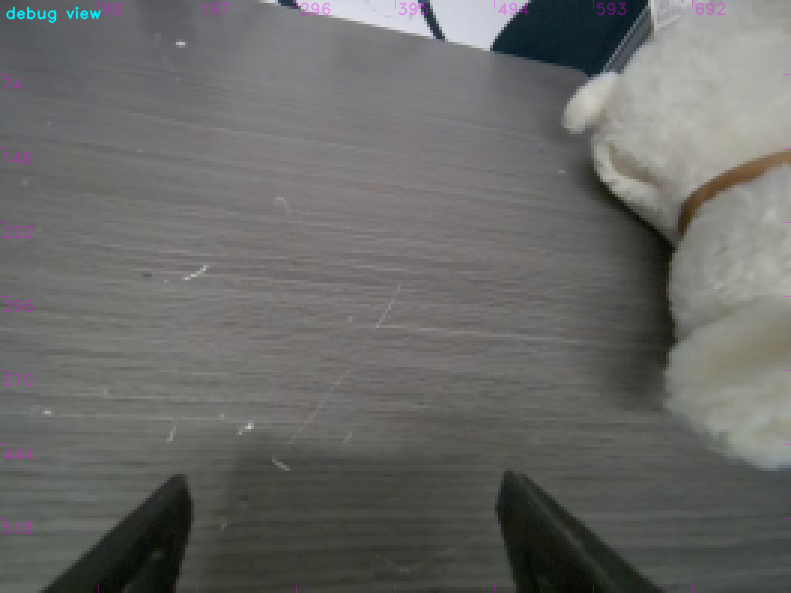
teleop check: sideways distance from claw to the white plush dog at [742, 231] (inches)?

right by 6.3 in

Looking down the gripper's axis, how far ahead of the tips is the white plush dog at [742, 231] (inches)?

2.9 in

